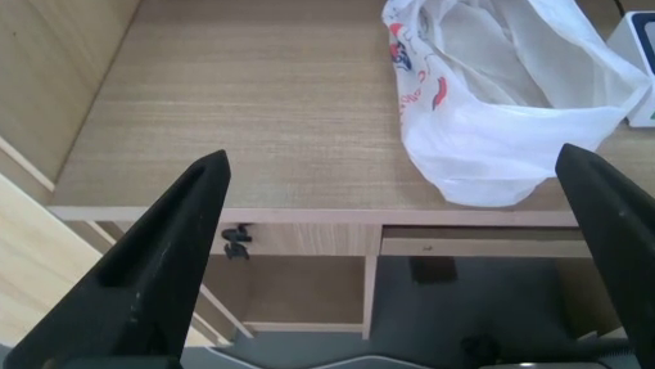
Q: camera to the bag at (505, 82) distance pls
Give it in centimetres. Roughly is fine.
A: 44 cm.
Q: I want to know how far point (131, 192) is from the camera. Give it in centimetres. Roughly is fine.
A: 40 cm.
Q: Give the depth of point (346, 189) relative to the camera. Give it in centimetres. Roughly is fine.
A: 39 cm.
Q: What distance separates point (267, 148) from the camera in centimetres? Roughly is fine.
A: 42 cm.
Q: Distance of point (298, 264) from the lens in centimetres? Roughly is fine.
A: 96 cm.
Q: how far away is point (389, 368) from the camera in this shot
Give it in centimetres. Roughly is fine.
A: 95 cm.
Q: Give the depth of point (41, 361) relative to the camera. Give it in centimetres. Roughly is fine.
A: 7 cm.
